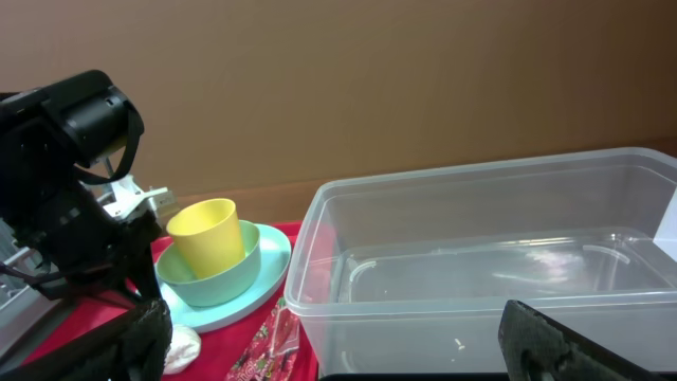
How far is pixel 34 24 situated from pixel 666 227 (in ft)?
2.872

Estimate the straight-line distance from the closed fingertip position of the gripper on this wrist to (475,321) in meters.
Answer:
0.140

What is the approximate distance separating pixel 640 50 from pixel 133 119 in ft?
2.130

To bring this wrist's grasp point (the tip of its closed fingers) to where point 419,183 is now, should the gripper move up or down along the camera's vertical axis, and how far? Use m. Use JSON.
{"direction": "up", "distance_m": 0.041}

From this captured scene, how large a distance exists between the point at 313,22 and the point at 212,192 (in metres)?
0.364

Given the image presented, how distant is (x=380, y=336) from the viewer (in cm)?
22.2

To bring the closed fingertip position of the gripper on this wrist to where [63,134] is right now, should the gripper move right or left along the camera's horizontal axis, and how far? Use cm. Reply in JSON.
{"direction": "left", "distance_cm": 18.6}

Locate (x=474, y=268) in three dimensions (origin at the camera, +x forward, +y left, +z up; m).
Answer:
(0.351, -0.143, -0.081)

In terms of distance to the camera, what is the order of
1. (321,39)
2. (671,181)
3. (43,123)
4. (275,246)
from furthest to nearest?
(321,39) → (275,246) → (671,181) → (43,123)

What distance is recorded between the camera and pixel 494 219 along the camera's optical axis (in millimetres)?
361

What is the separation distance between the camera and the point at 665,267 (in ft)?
0.973

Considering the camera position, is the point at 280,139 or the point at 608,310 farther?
the point at 280,139

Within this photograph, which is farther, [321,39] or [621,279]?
[321,39]

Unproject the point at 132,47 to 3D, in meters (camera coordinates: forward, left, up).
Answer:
(0.558, 0.332, 0.233)

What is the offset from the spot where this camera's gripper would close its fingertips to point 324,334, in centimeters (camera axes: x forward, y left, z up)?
(13.3, 0.7, -6.2)

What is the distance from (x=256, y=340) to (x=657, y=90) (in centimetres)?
65.0

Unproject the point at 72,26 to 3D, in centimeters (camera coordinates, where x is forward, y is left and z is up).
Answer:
(55.3, 42.8, 26.4)

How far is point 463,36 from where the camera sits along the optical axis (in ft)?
1.643

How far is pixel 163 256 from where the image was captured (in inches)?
14.93

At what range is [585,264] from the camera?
0.327 metres

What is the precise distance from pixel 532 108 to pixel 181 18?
56.8 centimetres

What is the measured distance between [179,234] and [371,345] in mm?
243

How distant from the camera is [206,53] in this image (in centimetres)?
55.0

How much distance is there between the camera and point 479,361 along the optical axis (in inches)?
8.97

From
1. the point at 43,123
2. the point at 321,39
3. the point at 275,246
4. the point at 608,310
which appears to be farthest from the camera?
the point at 321,39

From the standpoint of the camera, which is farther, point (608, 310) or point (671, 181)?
point (671, 181)

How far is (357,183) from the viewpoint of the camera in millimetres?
352
